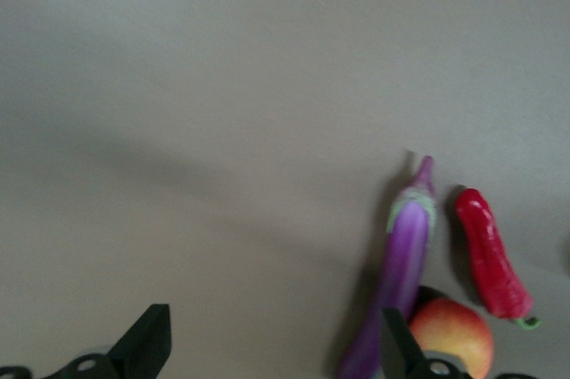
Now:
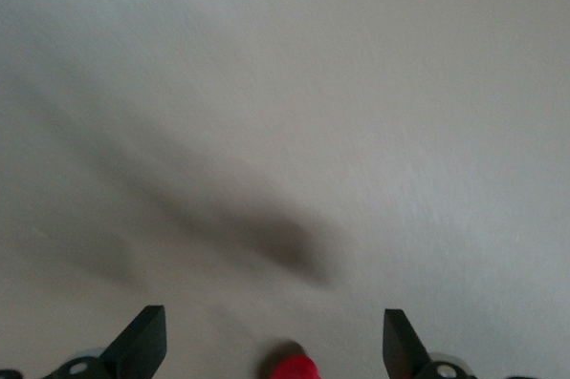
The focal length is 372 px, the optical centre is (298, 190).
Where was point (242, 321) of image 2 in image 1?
[431, 179]
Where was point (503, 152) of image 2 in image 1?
[564, 42]
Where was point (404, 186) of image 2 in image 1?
[507, 79]
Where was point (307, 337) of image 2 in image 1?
[468, 180]
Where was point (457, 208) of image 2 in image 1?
[542, 83]
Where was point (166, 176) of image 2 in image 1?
[378, 108]
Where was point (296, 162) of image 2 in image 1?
[445, 82]
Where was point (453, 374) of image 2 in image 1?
on the gripper
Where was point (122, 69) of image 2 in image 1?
[347, 58]
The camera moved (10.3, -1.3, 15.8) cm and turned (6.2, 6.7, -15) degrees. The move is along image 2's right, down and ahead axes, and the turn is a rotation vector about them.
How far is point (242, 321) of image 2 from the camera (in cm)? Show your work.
In image 1: (431, 179)
Lens distortion: small
Without the rotation = (431, 179) rotated by (-6.2, -6.7, 15) degrees = (378, 247)
Parallax in x = 378 - 242 = 136 px
Pixels from centre = 378 - 298 = 80 px
Depth = (focal length × move right - pixels from centre × move ahead) / parallax = (372 × 10.3 - 80 × 15.8) / 136 = (3831.6 - 1264) / 136 = 2567.6 / 136 = 18.9 cm
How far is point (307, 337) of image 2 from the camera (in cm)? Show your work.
In image 1: (468, 180)
Lens distortion: small
Without the rotation = (468, 180) rotated by (-6.2, -6.7, 15) degrees = (411, 257)
Parallax in x = 411 - 307 = 104 px
Pixels from centre = 411 - 298 = 113 px
Depth = (focal length × move right - pixels from centre × move ahead) / parallax = (372 × 10.3 - 113 × 15.8) / 104 = (3831.6 - 1785.4) / 104 = 2046.2 / 104 = 19.7 cm
